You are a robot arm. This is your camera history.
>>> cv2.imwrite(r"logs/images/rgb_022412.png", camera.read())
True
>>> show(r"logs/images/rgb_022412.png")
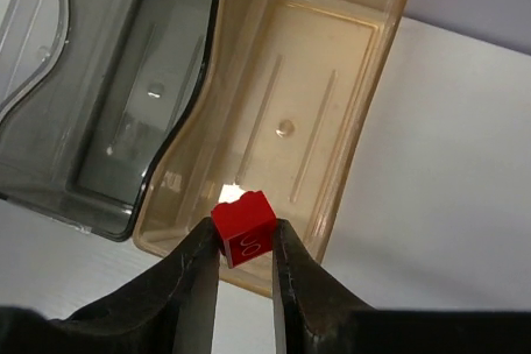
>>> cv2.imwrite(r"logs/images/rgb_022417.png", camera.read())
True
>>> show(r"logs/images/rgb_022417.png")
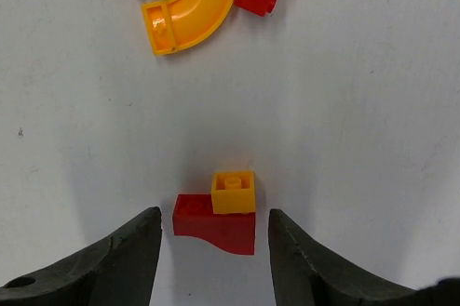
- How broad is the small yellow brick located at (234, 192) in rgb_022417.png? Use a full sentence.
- Side to side, the width of the small yellow brick located at (234, 192) in rgb_022417.png is about 0.6 inches.
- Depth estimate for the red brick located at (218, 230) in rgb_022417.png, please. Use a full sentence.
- The red brick located at (218, 230) in rgb_022417.png is at a depth of 5.6 inches.
